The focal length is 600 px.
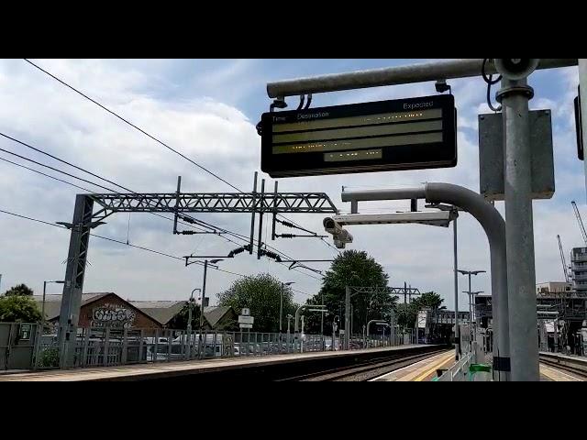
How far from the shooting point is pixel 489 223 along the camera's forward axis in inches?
161

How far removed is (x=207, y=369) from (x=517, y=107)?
19.7m

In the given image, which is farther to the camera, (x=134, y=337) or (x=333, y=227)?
(x=134, y=337)

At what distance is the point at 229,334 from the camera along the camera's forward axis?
111 feet

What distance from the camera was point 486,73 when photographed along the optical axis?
12.3ft

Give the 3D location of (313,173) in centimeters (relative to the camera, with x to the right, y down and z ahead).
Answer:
(16, -37, 483)

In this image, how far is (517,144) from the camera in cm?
317

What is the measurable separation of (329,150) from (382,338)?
71.0m

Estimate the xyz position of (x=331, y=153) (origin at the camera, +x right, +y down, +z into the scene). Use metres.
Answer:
(0.30, -0.52, 4.74)

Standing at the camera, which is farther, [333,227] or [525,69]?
[333,227]

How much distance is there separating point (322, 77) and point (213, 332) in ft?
96.6

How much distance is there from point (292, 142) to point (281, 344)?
3727 cm

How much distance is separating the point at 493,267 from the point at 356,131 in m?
1.46

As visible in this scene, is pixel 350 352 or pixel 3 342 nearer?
pixel 3 342

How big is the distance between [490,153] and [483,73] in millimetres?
540

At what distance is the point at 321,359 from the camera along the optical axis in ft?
103

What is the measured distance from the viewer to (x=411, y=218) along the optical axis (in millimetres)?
5344

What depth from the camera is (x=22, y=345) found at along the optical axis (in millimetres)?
20125

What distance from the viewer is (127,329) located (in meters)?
24.8

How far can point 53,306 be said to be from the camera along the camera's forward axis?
70250 millimetres

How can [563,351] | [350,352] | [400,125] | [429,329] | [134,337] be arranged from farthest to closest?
[429,329], [563,351], [350,352], [134,337], [400,125]

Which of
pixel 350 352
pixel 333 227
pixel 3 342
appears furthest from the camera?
pixel 350 352

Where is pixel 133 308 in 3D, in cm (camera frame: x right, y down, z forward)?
(-1724, 954, 6500)
